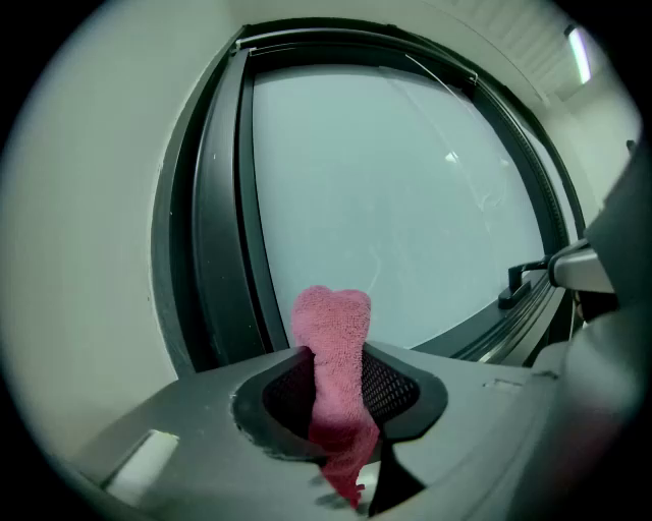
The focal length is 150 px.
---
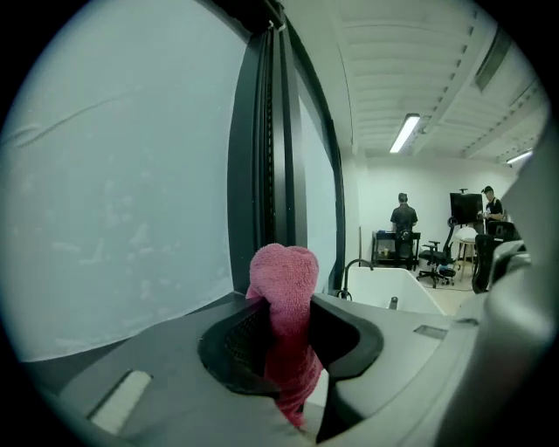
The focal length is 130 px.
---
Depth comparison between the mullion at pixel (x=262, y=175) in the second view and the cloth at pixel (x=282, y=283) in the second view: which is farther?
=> mullion
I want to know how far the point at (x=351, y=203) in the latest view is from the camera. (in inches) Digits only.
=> 92.3
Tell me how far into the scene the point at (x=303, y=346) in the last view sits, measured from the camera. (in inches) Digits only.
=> 3.2
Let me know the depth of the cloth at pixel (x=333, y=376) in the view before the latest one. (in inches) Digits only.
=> 3.4
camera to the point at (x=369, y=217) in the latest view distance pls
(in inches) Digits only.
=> 102.2
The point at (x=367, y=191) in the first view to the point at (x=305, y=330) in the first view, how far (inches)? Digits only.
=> 7.3
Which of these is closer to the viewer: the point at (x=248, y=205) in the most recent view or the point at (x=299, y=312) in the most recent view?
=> point at (x=299, y=312) in the most recent view
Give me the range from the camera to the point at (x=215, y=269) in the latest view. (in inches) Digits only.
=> 7.1
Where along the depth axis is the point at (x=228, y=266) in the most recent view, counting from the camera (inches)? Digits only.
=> 7.9
